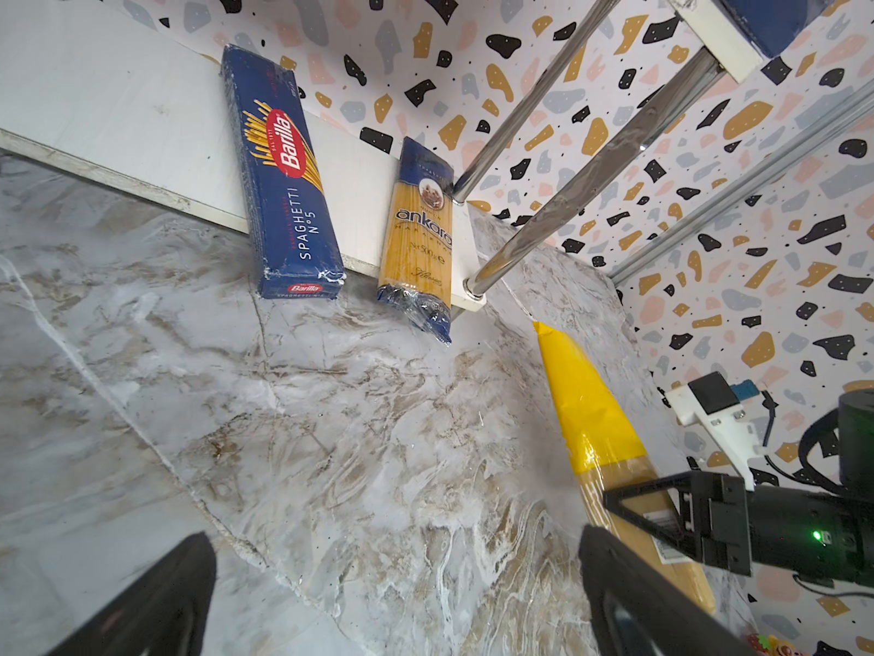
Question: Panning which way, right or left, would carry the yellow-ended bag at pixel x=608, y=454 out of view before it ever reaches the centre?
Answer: Left.

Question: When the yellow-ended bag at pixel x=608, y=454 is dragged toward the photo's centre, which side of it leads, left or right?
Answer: Left.

